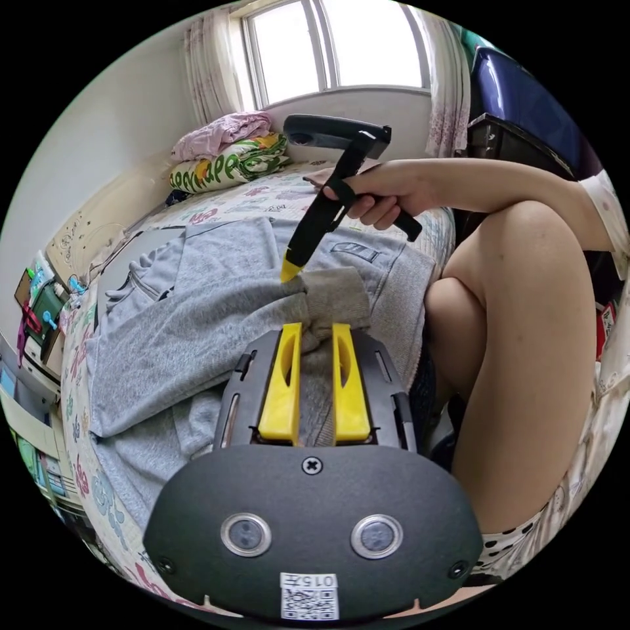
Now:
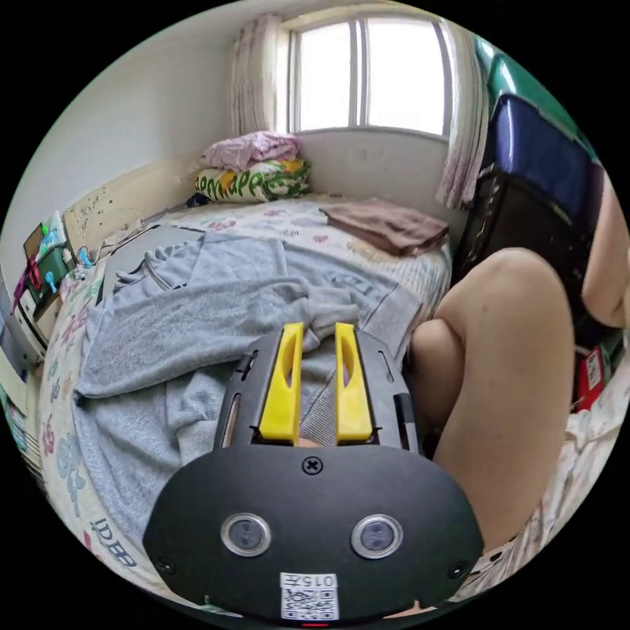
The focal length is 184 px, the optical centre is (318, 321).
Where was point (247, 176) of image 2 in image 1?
[222, 161]
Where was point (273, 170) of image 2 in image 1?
[248, 148]
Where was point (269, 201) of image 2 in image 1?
[249, 180]
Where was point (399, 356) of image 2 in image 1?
[419, 325]
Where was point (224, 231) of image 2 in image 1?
[206, 221]
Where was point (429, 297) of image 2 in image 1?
[439, 256]
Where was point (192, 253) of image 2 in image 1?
[176, 252]
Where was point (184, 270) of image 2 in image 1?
[170, 272]
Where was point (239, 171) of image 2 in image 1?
[212, 158]
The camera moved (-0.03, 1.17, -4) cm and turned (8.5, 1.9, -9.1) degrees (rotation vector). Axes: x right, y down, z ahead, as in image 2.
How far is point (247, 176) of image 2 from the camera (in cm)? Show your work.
Same point in image 1: (222, 161)
Lens distortion: too large to triangulate
Depth by eye ≈ 100.3 cm
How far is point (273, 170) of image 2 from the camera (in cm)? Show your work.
Same point in image 1: (248, 148)
Lens distortion: too large to triangulate
Depth by eye ≈ 105.8 cm
